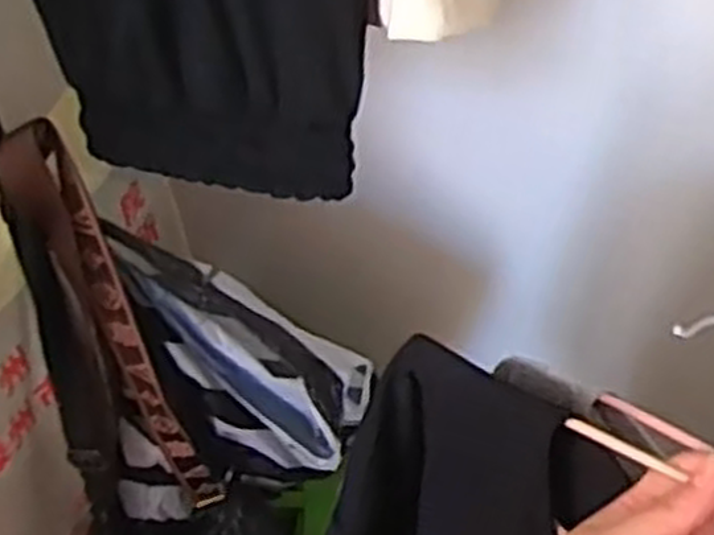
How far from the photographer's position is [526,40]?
90.1 cm

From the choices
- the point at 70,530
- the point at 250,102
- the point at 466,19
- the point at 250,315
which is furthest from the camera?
the point at 70,530

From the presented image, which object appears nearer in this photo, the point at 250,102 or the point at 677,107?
the point at 250,102

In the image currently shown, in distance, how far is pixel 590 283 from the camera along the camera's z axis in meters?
1.028

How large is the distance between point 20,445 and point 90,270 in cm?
16.3

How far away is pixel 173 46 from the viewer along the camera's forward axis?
0.606 metres

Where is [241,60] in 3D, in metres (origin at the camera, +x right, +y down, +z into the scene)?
(-0.065, -0.116, 0.599)

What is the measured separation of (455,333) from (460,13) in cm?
63.1

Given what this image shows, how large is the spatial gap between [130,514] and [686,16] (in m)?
0.638

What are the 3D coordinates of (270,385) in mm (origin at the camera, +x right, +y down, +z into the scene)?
(-71, 96, 851)

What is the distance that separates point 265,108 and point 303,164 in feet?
0.127

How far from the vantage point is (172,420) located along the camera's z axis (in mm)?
896

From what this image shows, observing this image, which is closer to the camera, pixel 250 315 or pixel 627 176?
pixel 250 315

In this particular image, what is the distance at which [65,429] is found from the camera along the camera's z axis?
851 mm

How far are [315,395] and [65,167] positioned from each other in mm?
262

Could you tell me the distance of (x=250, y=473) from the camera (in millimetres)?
957

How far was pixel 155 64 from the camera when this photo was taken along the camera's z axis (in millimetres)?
617

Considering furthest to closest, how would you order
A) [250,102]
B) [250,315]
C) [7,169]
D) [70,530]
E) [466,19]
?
1. [70,530]
2. [250,315]
3. [7,169]
4. [250,102]
5. [466,19]

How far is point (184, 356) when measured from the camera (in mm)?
864

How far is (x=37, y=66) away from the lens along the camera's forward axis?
750 mm

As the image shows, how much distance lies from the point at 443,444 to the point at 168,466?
35.5cm

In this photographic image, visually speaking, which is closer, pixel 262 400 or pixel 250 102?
pixel 250 102

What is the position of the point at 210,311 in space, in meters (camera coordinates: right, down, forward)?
(-0.118, 0.035, 0.846)
